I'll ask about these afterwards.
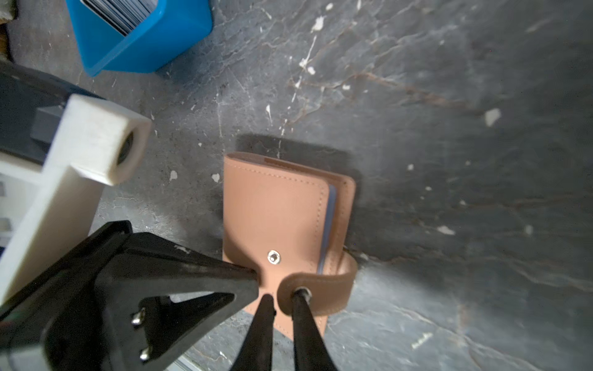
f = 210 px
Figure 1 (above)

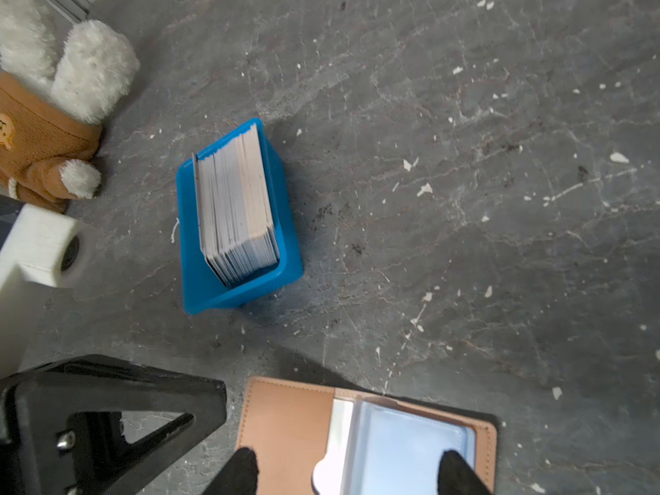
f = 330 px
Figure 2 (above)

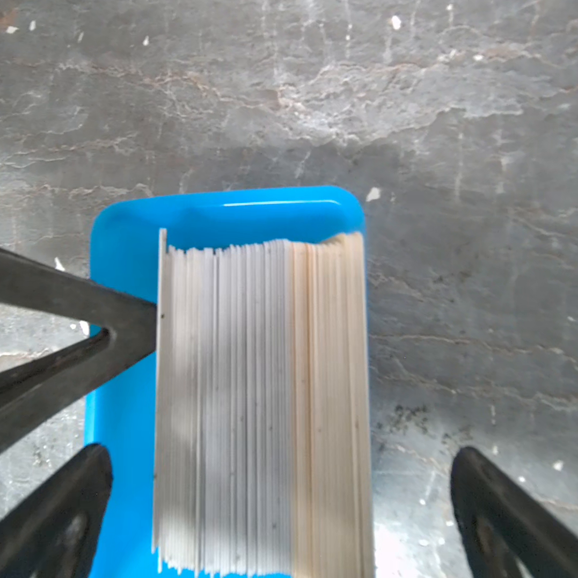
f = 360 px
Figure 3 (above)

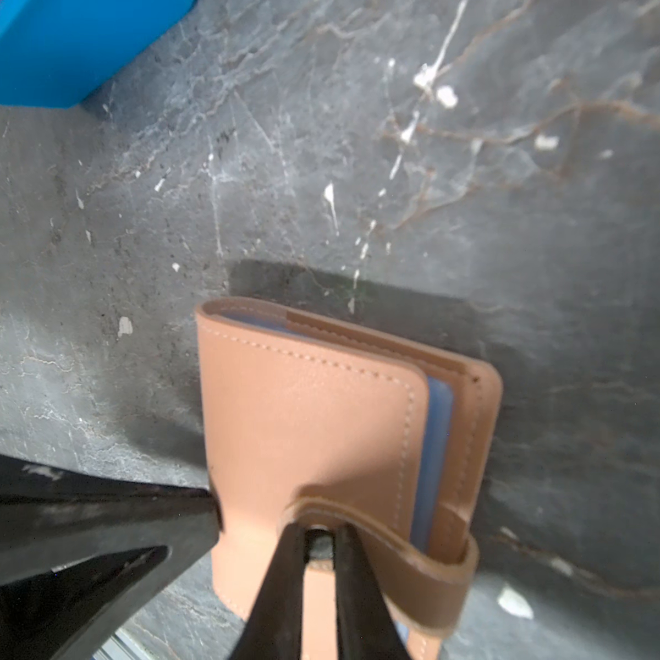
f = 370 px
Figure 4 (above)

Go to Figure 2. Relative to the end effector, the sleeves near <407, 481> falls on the right.
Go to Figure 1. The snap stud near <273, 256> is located 0.03 metres from the end effector's fingertips.
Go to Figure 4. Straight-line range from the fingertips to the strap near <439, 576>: 0.03 metres.
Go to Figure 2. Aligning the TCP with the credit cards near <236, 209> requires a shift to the left.
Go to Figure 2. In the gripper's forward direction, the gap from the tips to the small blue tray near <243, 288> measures 0.14 metres.
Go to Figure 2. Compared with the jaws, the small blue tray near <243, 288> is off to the left.
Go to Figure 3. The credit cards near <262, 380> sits 0.02 metres from the gripper's fingertips.
